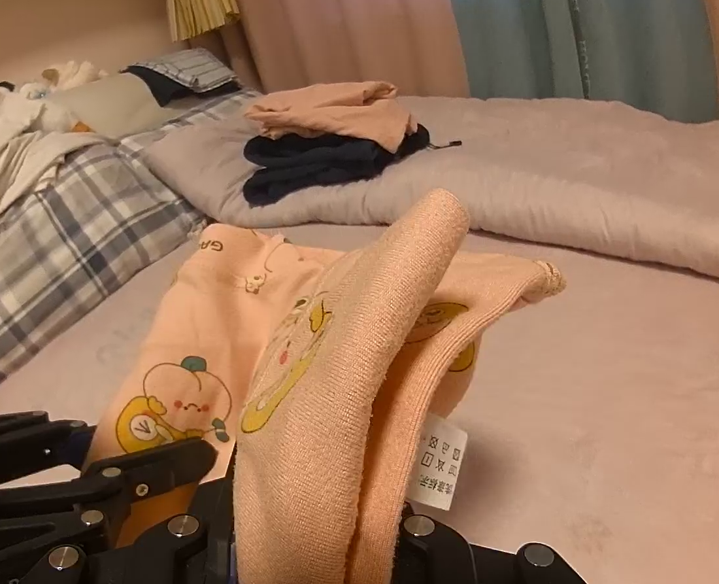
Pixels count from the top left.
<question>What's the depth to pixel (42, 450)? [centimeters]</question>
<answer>Maybe 11.4 centimeters.</answer>
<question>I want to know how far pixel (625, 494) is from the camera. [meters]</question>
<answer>I'd estimate 0.182 meters.</answer>
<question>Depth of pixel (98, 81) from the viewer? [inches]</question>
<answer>Maybe 31.8 inches.</answer>
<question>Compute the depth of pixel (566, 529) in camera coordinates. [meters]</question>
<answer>It's about 0.176 meters away.</answer>
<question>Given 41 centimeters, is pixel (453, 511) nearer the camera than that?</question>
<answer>yes</answer>
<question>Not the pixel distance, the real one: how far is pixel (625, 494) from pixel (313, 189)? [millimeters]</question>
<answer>Somewhere around 539 millimeters.</answer>
